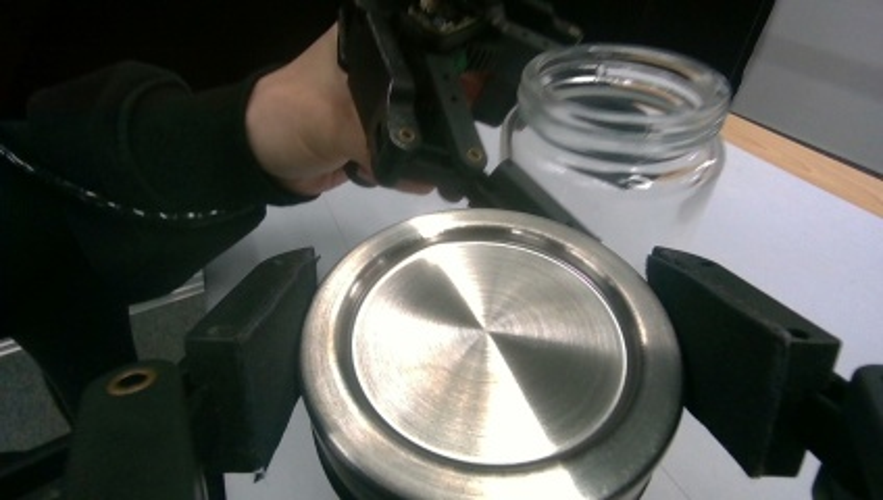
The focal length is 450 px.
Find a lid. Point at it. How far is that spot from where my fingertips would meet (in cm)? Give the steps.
Where the fingertips would meet: at (476, 276), depth ≈ 11.2 cm
Lid: at (490, 334), depth ≈ 7.9 cm
Forward = object depth - fingertip depth = 7.9 - 11.2 = -3.3 cm
Right of the fingertips ≈ 0.0 cm
Down from the fingertips ≈ 0.8 cm
Distance = sqrt(forward^2 + right^2 + down^2) = sqrt((-3.3)^2 + 0.0^2 + 0.8^2) = 3.4 cm
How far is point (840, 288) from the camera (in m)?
0.310
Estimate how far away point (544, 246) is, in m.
0.091
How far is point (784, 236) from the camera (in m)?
0.351
